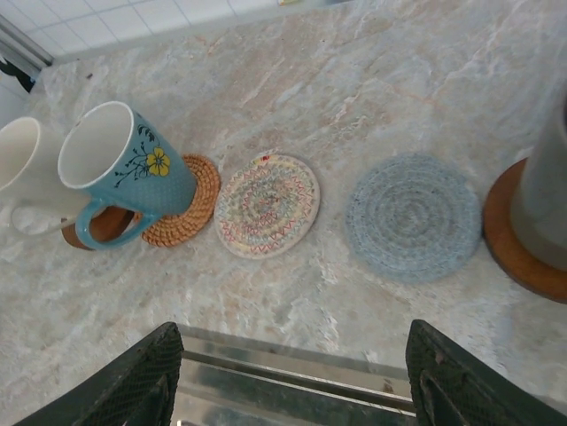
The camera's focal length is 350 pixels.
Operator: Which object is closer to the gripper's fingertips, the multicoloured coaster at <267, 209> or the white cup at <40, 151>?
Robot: multicoloured coaster
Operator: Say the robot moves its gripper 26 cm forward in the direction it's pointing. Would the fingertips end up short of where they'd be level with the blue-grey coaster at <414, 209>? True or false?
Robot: False.
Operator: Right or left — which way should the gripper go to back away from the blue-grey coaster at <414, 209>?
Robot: left
